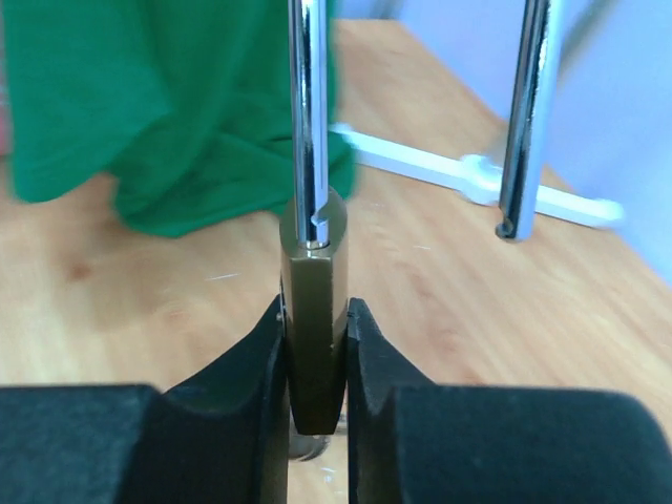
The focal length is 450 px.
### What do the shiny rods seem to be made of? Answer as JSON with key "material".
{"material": "metal"}

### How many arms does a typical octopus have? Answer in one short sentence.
A typical octopus has eight arms.

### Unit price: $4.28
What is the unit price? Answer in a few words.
It is $4.28.

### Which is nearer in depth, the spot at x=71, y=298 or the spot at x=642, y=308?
spot at x=71, y=298

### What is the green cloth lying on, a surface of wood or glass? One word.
Wood

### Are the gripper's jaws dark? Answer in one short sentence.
Yes, the gripper's jaws are dark.

